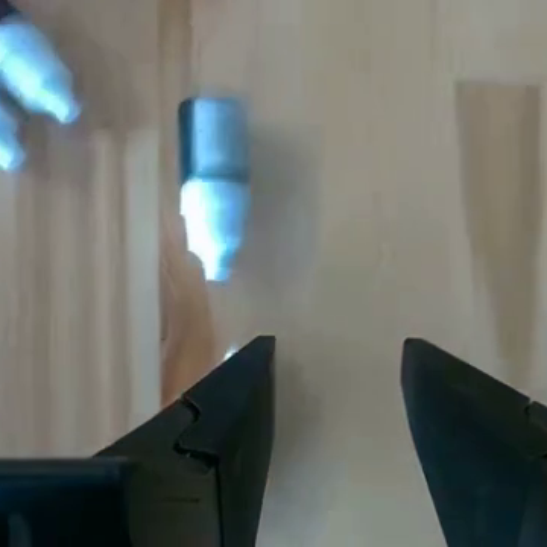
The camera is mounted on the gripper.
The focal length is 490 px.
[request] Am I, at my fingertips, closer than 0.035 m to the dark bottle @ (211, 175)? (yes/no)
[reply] No
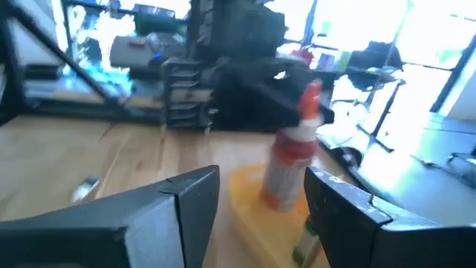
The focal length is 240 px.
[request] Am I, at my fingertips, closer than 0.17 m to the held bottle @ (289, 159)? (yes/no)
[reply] Yes
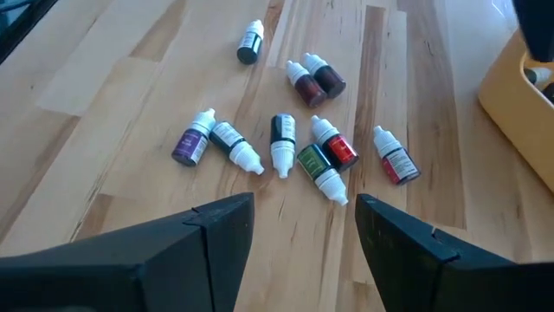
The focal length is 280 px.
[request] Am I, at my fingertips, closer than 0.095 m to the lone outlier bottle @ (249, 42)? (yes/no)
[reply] No
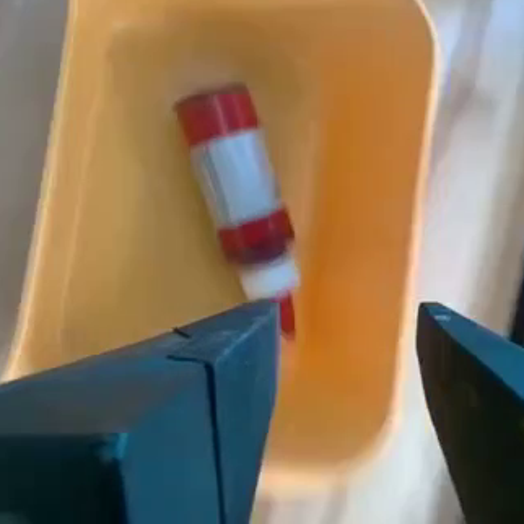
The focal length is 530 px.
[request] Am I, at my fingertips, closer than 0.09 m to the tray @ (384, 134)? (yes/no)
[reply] No
